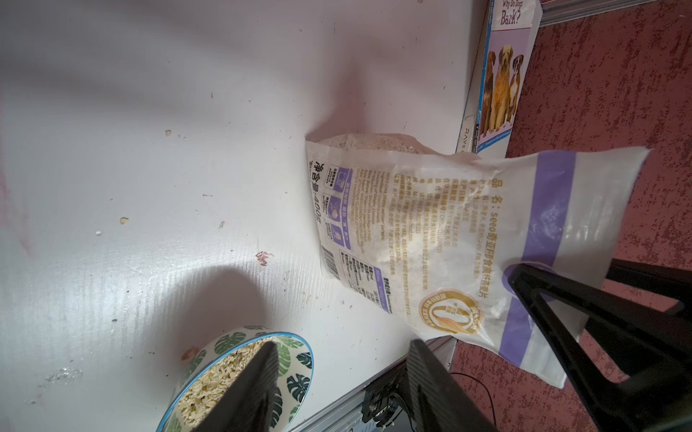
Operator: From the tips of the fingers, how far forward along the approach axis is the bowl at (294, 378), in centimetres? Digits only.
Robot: 8.0
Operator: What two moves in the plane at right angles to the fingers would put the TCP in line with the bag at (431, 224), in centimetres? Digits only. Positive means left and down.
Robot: -5.5, -1.4
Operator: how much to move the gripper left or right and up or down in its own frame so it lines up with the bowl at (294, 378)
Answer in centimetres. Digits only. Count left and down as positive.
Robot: 4.7, 15.1
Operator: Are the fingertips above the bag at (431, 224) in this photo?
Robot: no
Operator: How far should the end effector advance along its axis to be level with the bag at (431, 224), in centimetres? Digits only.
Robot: 7.2
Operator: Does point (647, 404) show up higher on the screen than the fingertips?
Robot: no
